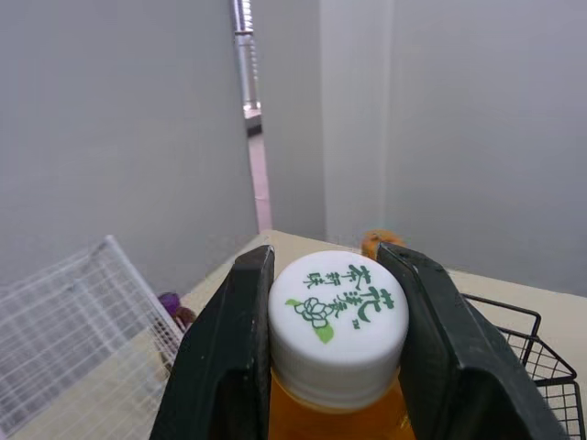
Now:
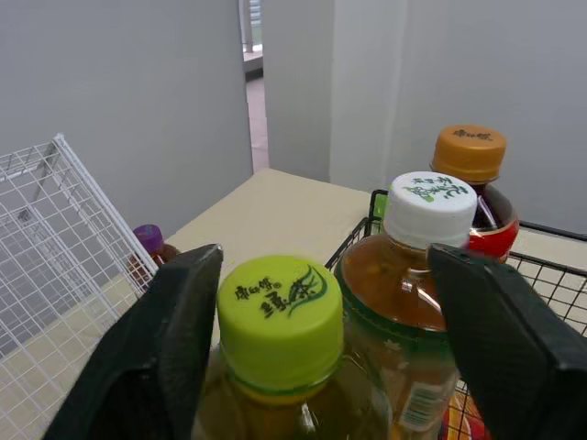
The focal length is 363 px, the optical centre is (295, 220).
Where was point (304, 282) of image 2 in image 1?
on the gripper
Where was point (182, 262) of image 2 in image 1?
on the gripper
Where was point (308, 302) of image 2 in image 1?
moved
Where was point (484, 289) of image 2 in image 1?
on the gripper
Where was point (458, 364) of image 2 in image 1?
on the gripper
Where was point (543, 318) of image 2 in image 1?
on the gripper
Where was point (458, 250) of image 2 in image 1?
on the gripper
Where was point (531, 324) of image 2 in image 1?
on the gripper
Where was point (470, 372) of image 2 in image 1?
on the gripper
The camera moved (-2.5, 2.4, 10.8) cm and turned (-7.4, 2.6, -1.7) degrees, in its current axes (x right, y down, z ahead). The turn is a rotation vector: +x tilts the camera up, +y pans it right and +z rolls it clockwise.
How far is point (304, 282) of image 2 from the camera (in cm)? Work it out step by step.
Same point in image 1: it moves with the camera, so can't triangulate
Depth by eye ≈ 8.3 cm
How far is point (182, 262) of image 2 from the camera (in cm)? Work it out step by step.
Same point in image 1: it moves with the camera, so can't triangulate
Depth by eye ≈ 8.4 cm
